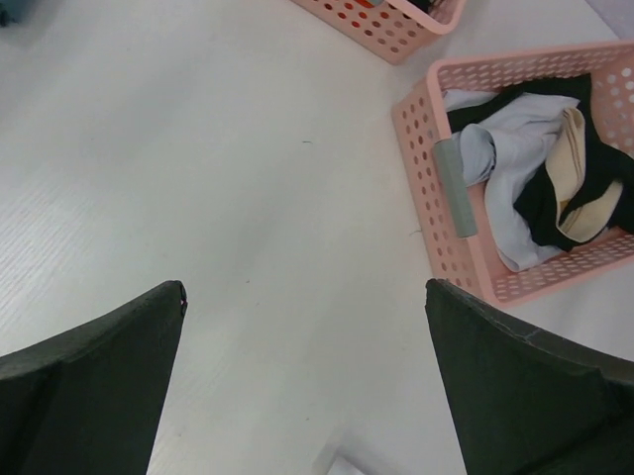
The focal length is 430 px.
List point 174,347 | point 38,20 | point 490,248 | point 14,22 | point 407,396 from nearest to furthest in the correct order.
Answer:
point 174,347 < point 14,22 < point 38,20 < point 407,396 < point 490,248

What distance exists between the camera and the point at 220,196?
0.358m

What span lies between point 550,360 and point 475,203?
1.276 ft

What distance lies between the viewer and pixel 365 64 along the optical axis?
41.9cm

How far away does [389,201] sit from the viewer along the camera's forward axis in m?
0.414

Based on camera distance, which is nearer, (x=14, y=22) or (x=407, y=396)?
(x=14, y=22)

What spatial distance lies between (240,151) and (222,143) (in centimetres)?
1.6

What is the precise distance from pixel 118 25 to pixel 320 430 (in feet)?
1.241

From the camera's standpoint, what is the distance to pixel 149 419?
117mm

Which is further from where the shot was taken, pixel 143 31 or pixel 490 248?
pixel 490 248

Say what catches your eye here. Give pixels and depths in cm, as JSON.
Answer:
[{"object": "underwear", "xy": [627, 193], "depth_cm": 45.5}, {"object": "pink basket", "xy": [465, 262], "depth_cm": 36.6}]

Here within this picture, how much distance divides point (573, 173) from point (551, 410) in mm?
423

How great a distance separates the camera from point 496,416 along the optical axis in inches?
3.76

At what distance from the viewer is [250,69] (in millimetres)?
378

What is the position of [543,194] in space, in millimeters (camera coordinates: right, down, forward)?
(229, -44, 437)

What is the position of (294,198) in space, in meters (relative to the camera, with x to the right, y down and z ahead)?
(-0.020, -0.035, 0.380)

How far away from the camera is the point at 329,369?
0.376 meters

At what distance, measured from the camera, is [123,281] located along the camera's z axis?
32.5 cm
